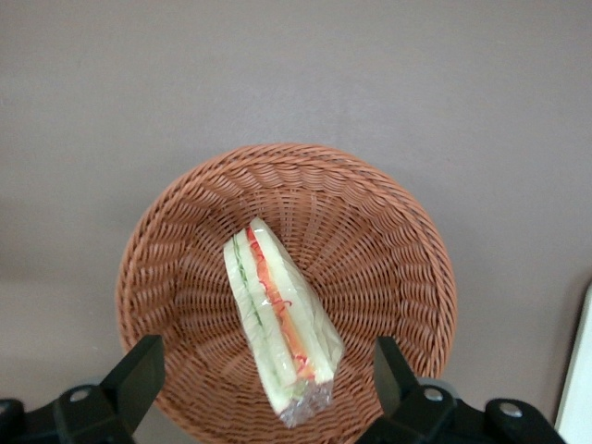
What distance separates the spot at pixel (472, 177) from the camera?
Roughly 34.2 cm from the viewpoint.
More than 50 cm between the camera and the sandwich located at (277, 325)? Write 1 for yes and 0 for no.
0
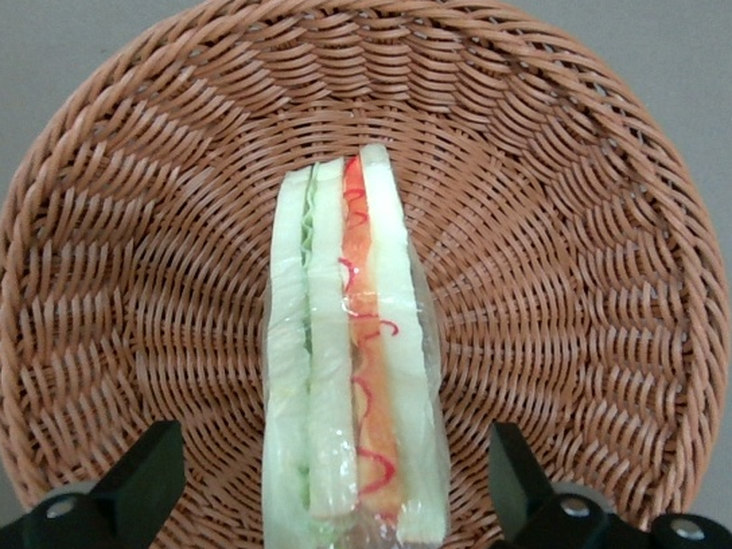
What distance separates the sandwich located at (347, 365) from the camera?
Roughly 15.6 cm from the viewpoint.
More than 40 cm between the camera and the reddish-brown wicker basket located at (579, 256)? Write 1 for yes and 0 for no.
0
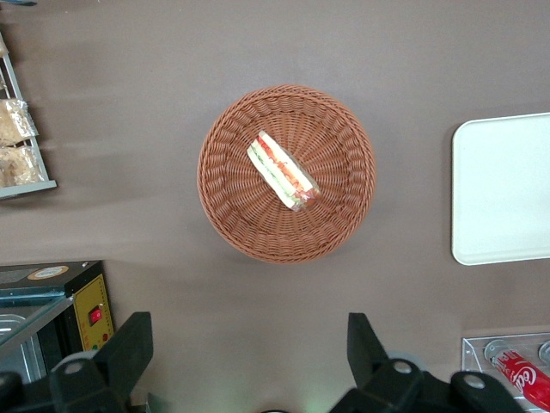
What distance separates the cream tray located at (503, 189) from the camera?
Roughly 60.1 cm from the viewpoint.
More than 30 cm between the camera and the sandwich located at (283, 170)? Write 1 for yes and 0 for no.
1
